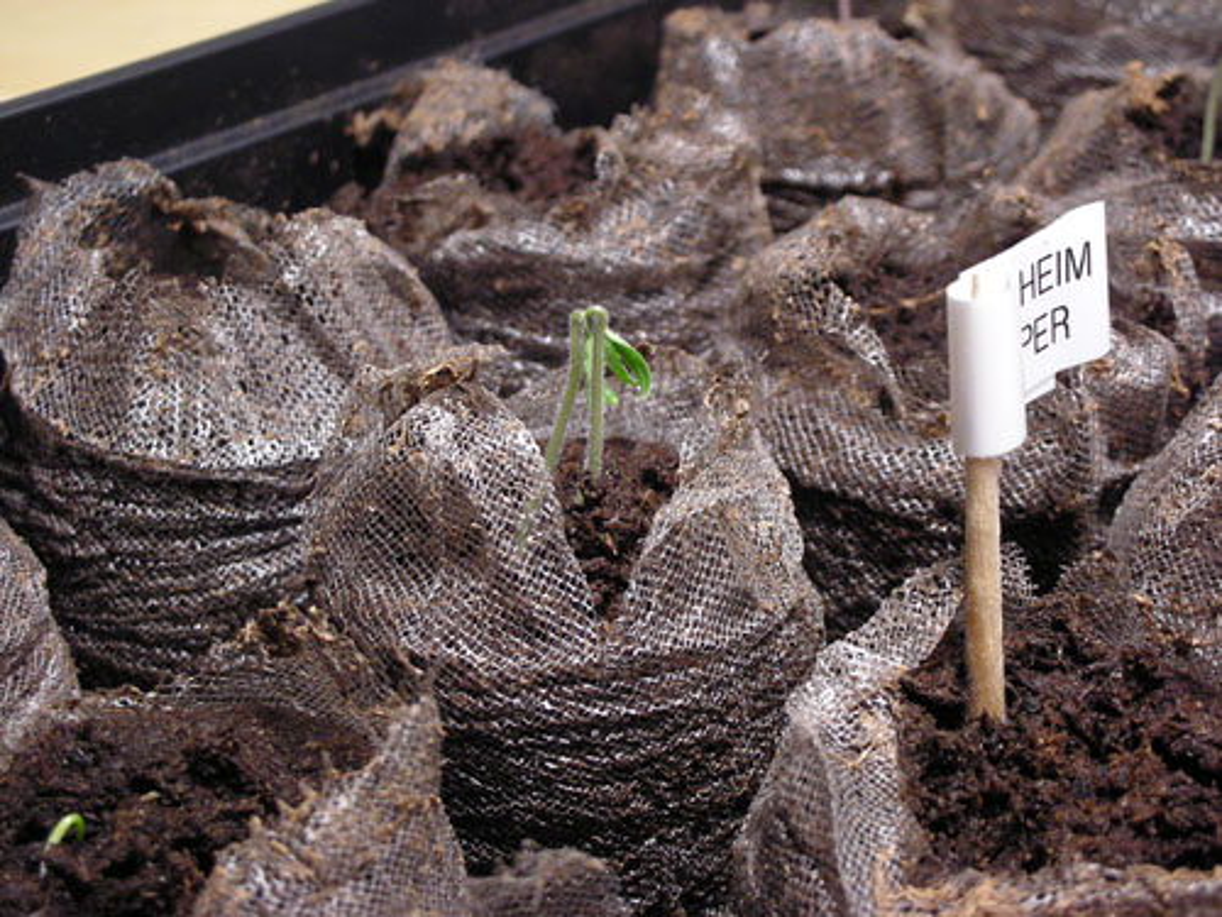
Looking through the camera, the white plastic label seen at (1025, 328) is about 0.17 metres away.
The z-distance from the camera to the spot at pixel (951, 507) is 0.20 metres.
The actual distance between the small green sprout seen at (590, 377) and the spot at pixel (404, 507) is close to 0.02 metres.
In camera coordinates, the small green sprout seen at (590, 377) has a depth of 0.19 metres.
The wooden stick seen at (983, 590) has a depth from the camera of 0.17 metres.
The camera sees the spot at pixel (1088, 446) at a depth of 0.20 metres.
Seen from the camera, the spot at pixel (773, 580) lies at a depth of 0.19 metres.
